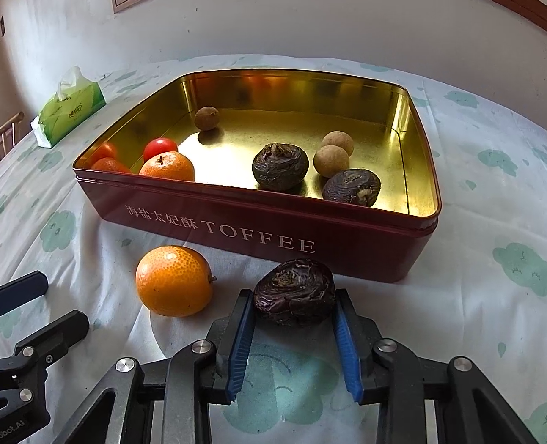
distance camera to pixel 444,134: 23.3 centimetres
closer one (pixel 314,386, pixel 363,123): Pixel 314,386
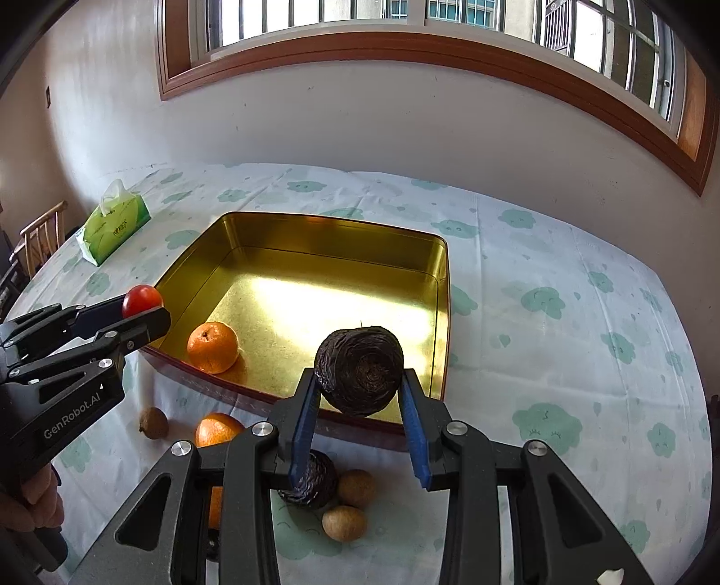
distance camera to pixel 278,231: 28.1 centimetres
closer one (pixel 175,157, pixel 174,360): Pixel 174,360
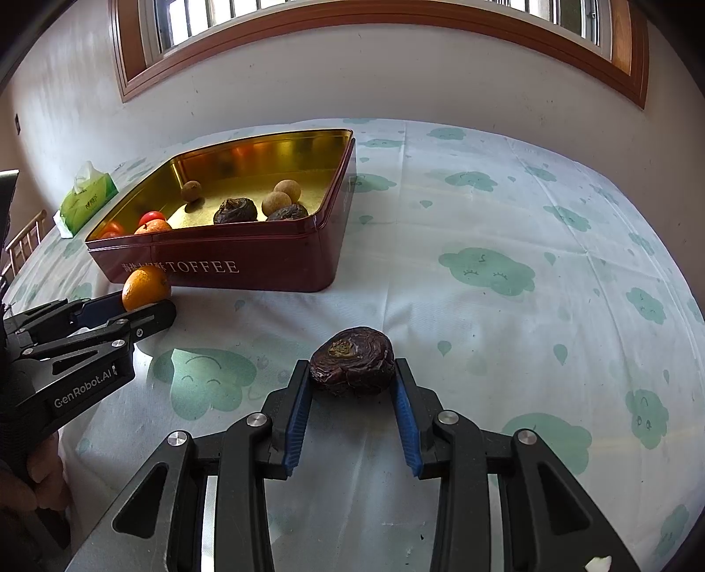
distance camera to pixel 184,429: 11.1 centimetres
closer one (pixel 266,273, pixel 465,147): Pixel 266,273
